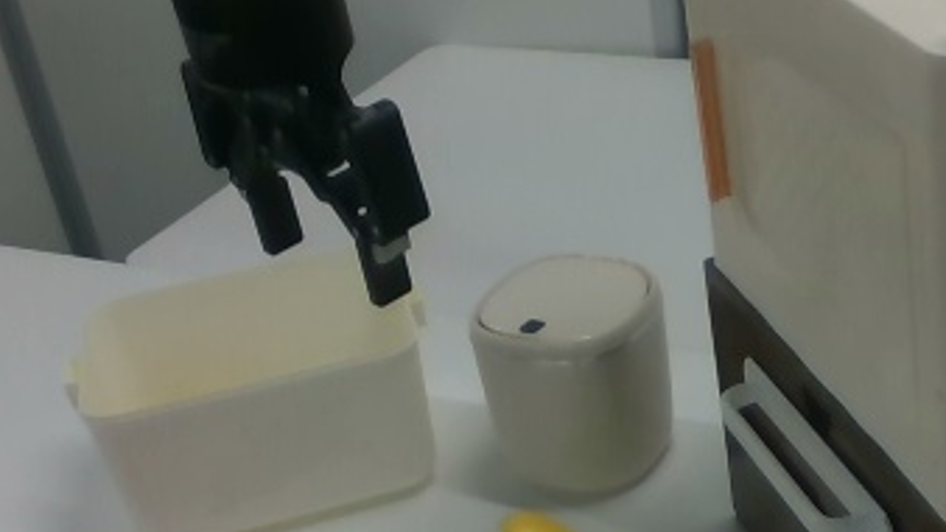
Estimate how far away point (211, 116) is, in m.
0.841
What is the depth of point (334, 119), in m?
0.769
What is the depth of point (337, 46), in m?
0.767
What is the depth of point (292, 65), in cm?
75.4
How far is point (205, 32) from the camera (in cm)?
74.6
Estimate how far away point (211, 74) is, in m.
0.761
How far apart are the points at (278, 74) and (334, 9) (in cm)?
3.9
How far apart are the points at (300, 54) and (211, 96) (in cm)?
9.9
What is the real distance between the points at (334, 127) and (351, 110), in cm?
1.4
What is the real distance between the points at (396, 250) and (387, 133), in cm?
6.5
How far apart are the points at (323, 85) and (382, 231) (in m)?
0.070
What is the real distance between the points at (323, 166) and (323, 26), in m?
0.067
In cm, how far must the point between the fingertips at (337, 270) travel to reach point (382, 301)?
5.0
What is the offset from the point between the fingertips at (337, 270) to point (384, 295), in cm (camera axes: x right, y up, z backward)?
3.0, -1.6, 3.8
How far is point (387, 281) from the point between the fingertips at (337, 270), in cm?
5.8
